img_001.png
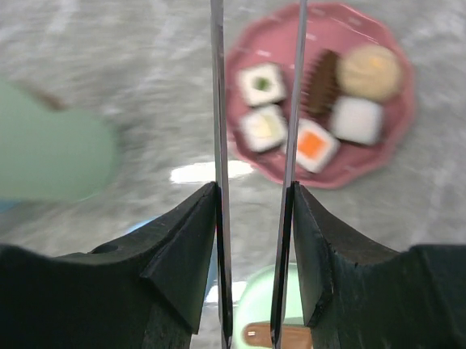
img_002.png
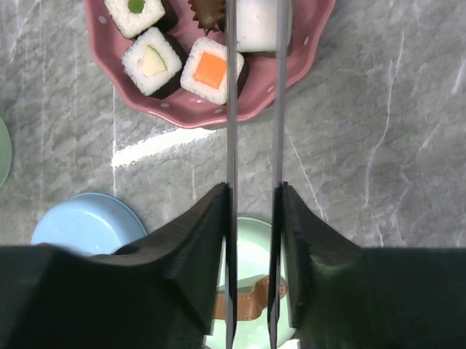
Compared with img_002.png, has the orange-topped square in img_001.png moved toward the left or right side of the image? right
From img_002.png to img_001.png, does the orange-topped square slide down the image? yes
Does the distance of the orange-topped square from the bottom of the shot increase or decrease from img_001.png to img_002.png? increase
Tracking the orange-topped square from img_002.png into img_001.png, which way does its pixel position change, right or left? right
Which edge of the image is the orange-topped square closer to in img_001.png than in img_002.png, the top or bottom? bottom
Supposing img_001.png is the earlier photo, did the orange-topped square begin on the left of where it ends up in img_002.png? no
